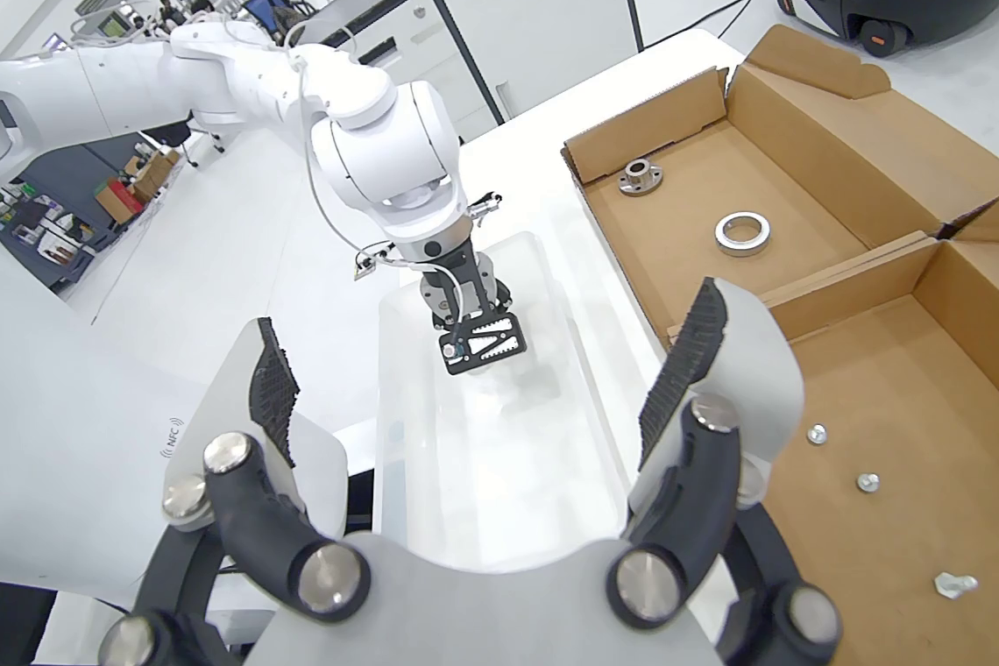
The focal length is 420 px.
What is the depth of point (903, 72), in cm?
123.6
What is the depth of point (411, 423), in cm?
49.0
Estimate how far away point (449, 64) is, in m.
0.959
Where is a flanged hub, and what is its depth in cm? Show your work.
Pixel: (639, 178)
Endpoints: (619, 177), (662, 177)
Apparent size = 662 − 619 = 43 px
True size ≈ 5.5 cm
Distance = focal length × true size ÷ apparent size = 420 × 5.5 ÷ 43 = 53.7 cm
